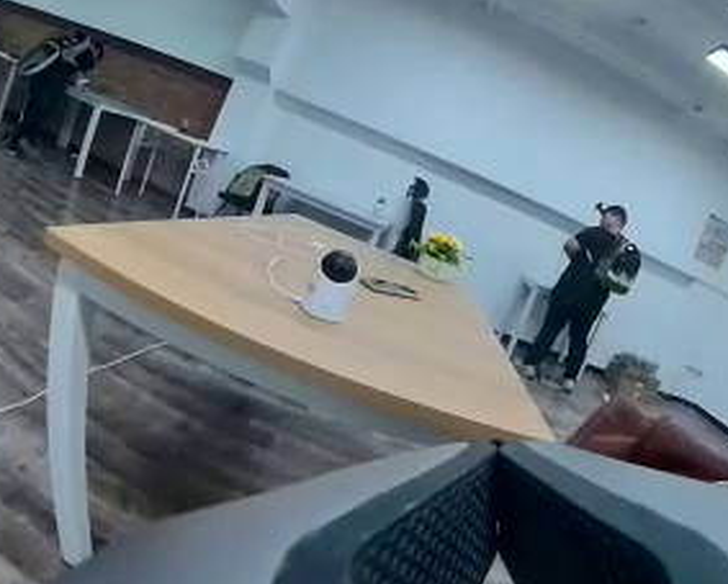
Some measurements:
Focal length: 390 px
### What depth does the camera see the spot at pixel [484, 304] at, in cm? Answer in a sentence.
The camera sees the spot at pixel [484, 304] at a depth of 363.3cm.

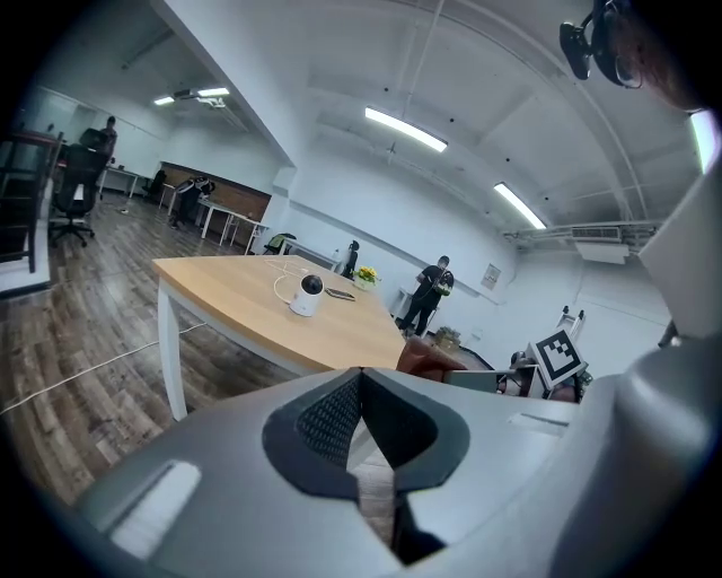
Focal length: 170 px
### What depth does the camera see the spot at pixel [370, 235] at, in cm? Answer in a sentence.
The camera sees the spot at pixel [370, 235] at a depth of 337.3cm.

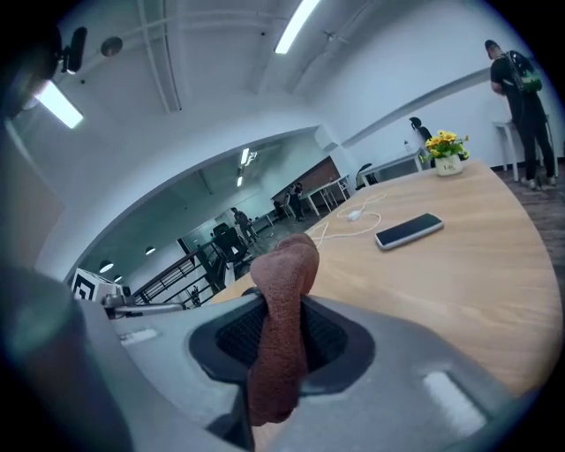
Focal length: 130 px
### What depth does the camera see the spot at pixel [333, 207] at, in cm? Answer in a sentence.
The camera sees the spot at pixel [333, 207] at a depth of 376.6cm.

